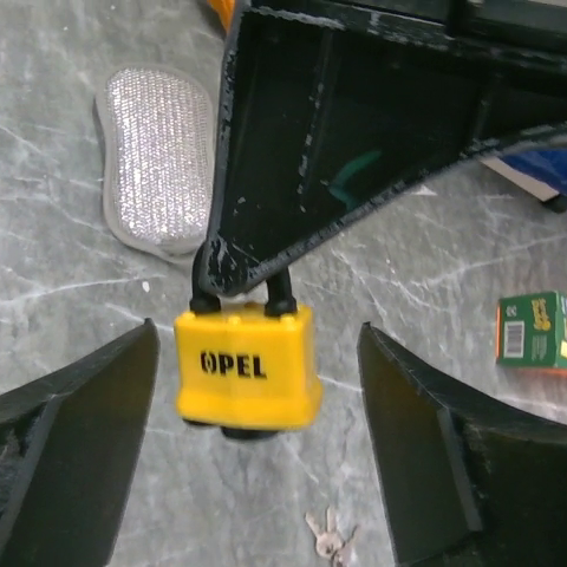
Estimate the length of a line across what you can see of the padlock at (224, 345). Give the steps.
Physical size ≈ 4.5 cm
Edges: (177, 346), (313, 344)
Size in the image = √((313 − 177)² + (346 − 344)²) = 136 px
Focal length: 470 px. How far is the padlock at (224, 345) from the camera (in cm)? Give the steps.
Depth = focal length × physical size / size in the image = 470 × 4.5 / 136 = 15.6 cm
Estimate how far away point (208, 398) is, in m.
0.153
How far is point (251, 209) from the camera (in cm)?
13.3
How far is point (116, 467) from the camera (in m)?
0.112
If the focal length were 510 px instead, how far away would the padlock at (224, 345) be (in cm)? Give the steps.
Depth = focal length × physical size / size in the image = 510 × 4.5 / 136 = 16.9 cm
